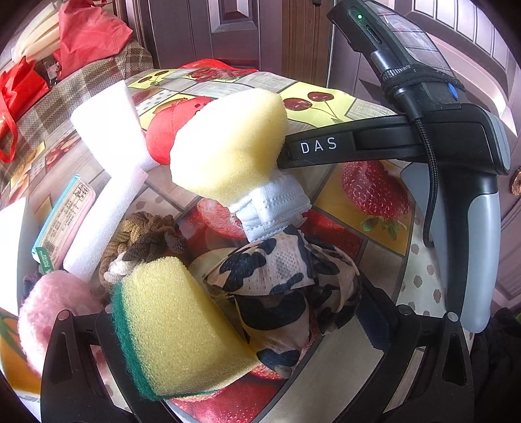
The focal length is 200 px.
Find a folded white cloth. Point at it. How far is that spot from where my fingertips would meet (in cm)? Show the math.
Where the fingertips would meet: pixel (257, 265), depth ≈ 13.1 cm
Folded white cloth: pixel (274, 205), depth ≈ 10.2 cm
Ahead = object depth − fingertip depth = 10.2 − 13.1 = -2.9 cm
Right of the fingertips ≈ 0.8 cm
Down from the fingertips ≈ -3.9 cm
Straight-line distance = √(ahead² + right² + down²) = √((-2.9)² + 0.8² + (-3.9)²) = 4.9 cm
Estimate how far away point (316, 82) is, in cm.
37.9
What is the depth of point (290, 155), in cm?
10.8
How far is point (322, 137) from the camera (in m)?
0.09
